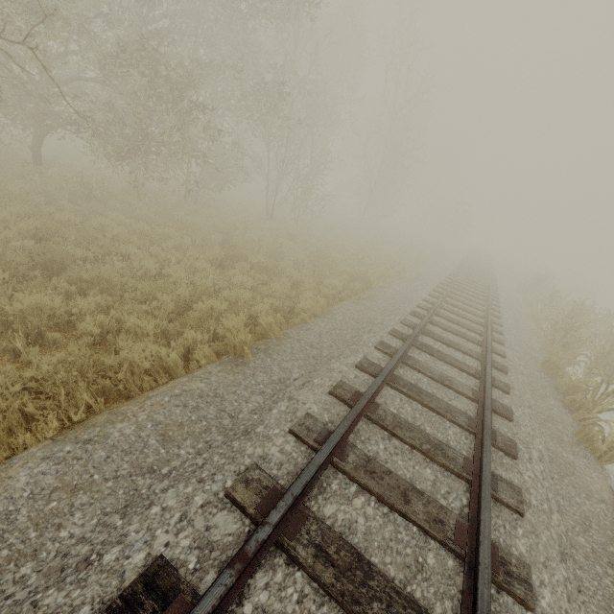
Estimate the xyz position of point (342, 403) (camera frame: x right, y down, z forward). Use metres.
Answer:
(0.48, 1.31, 4.18)

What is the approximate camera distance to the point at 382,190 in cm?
2691

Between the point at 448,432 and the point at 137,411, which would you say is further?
the point at 448,432

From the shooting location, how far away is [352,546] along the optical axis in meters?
2.50

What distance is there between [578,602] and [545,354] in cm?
863

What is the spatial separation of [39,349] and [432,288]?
38.9 feet

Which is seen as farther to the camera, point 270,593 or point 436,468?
point 436,468

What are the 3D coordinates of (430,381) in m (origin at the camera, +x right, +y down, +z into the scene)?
(2.18, 1.32, 5.44)

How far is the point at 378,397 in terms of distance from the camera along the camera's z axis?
4.54 meters

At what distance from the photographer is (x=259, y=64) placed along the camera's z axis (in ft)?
51.5

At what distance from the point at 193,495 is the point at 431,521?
86.6 inches

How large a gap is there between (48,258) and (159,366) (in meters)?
3.70

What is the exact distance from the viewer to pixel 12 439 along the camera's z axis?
9.27 ft

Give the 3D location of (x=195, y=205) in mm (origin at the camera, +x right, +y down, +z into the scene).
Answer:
(-5441, -4927, 14945)

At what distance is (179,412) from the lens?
11.4 feet

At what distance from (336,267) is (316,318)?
5.01 meters

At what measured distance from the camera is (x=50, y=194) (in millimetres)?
9508

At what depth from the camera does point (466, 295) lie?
12.8 meters

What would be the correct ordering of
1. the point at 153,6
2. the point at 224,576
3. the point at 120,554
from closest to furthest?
the point at 224,576 → the point at 120,554 → the point at 153,6

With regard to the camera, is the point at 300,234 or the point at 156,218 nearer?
the point at 156,218

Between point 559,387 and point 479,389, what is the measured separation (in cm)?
381

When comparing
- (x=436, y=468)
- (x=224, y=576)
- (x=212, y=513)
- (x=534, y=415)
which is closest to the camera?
(x=224, y=576)

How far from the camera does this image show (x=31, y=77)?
1067 centimetres
